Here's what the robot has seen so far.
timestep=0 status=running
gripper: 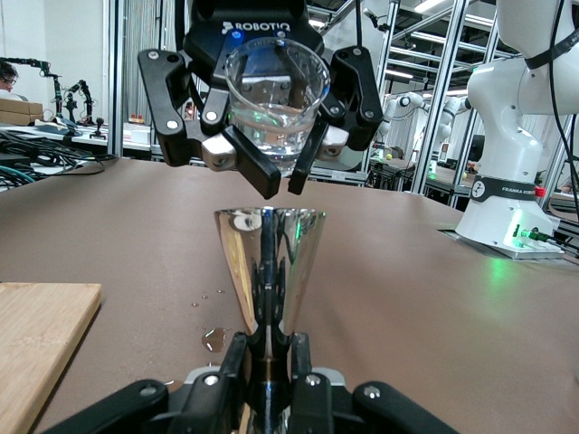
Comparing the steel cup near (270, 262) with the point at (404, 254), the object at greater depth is the point at (404, 254).
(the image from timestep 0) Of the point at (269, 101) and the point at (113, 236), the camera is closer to the point at (269, 101).
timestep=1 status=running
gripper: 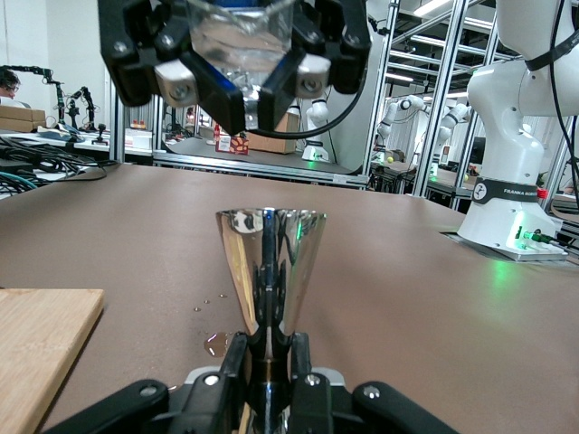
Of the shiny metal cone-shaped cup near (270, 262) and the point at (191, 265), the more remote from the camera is the point at (191, 265).
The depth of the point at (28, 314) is 0.279 meters.
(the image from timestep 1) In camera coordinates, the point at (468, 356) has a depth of 0.343 meters.
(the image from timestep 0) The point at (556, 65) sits 0.514 meters from the camera.
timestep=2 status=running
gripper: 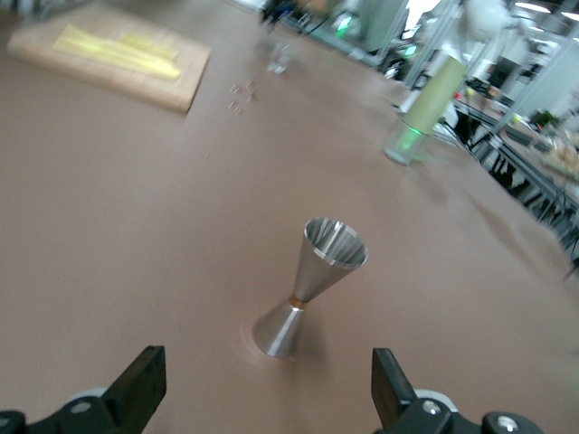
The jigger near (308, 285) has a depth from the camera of 0.252 meters.
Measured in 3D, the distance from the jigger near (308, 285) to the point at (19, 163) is 0.296 meters.
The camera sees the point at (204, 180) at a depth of 0.430 meters.
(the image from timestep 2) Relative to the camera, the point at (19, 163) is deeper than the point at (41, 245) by 0.054 meters.
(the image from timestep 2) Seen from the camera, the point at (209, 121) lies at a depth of 0.562 meters.
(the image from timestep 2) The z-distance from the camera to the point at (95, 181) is 0.350 meters.
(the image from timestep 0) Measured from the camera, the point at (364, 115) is 0.224 meters away.
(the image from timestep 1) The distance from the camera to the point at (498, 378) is 0.315 meters.
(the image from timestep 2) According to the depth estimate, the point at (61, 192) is 0.321 meters from the camera.
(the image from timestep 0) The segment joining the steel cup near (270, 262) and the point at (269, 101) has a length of 0.116 meters.
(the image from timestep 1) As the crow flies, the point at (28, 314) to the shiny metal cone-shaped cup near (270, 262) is 0.263 meters.
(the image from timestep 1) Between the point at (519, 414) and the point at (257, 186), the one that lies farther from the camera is the point at (257, 186).
